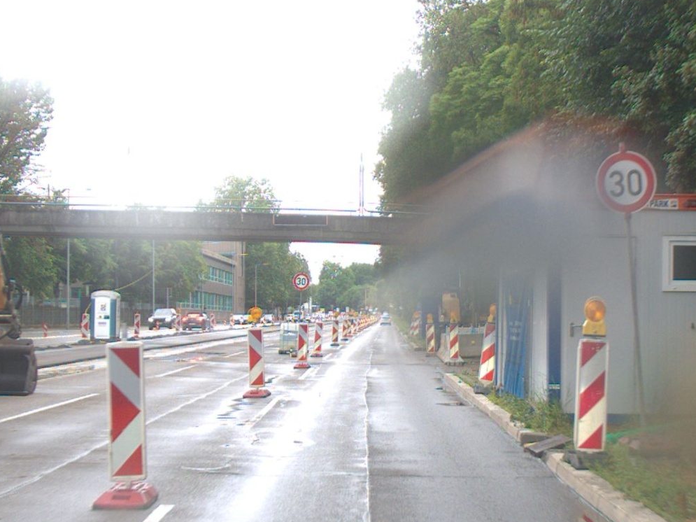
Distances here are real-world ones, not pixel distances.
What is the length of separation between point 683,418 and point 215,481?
6.90 m

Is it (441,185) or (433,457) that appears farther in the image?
(441,185)

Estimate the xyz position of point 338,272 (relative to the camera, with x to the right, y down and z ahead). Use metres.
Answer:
(-0.35, 0.40, 41.23)

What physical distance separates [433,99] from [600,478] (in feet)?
182

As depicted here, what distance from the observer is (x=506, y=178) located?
35.7 m

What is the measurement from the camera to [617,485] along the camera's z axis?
9.44 meters

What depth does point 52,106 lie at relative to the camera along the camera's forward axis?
80.6m

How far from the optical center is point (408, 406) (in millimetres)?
19210

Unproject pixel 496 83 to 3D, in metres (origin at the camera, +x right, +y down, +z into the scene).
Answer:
(7.97, -9.01, 60.42)

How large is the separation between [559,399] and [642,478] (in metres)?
4.37

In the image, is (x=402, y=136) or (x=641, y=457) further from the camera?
(x=402, y=136)

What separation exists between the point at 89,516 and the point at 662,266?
833 cm

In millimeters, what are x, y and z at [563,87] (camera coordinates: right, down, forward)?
(5347, -4105, 28003)

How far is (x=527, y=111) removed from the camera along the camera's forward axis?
1224 inches

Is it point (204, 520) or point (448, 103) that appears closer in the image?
point (204, 520)

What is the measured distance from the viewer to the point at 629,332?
556 inches

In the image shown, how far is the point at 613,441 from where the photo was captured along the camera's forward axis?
42.0ft

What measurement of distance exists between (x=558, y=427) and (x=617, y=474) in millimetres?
3914

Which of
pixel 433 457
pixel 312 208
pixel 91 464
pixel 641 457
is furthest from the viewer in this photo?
pixel 312 208

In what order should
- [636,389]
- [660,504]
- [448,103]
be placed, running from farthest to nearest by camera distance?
[448,103]
[636,389]
[660,504]

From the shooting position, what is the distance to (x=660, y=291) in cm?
1415

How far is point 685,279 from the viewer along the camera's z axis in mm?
14175

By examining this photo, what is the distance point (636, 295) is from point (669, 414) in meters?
1.49
